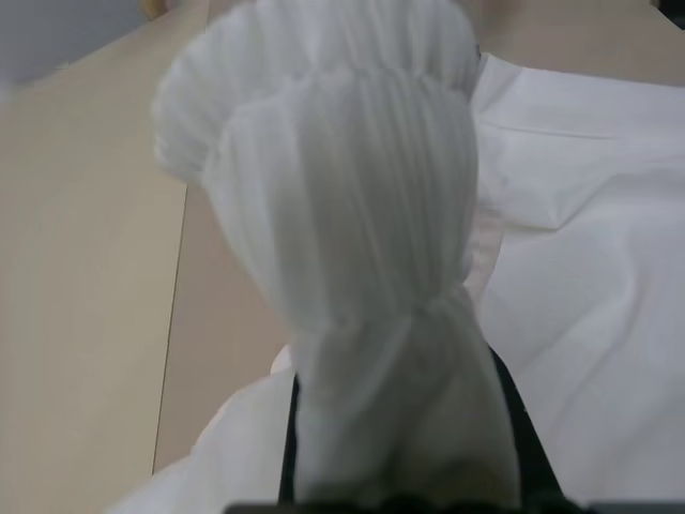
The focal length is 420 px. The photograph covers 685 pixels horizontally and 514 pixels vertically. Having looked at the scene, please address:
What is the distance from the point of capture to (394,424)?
65 millimetres

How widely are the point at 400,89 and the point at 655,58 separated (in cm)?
27.6

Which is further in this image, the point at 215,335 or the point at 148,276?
the point at 148,276

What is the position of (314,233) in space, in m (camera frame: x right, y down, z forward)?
(-0.004, -0.004, 0.067)

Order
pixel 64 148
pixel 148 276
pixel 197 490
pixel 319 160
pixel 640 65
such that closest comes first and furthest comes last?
1. pixel 319 160
2. pixel 197 490
3. pixel 640 65
4. pixel 148 276
5. pixel 64 148

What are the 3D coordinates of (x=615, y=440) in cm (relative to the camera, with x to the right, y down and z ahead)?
(11.2, 7.4, 16.6)

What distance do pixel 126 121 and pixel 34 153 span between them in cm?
15.2

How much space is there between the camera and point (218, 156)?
0.07 meters

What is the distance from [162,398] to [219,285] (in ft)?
0.26

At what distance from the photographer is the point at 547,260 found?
0.21 m

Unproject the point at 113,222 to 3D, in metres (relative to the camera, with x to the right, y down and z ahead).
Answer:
(-0.205, -0.032, 0.381)

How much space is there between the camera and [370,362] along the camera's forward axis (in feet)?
0.22

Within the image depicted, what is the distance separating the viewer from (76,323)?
1.078 ft

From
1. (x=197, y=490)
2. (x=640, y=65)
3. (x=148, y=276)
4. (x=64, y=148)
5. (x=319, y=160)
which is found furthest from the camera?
(x=64, y=148)

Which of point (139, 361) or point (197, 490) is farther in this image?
point (139, 361)

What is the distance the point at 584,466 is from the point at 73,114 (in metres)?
0.64

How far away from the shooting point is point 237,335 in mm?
249

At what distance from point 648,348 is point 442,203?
0.536 feet

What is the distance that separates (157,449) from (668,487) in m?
0.24

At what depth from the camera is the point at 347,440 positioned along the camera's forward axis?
6.4 centimetres

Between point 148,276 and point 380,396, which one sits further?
point 148,276

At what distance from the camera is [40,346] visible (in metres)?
0.33

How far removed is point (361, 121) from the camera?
0.218 feet
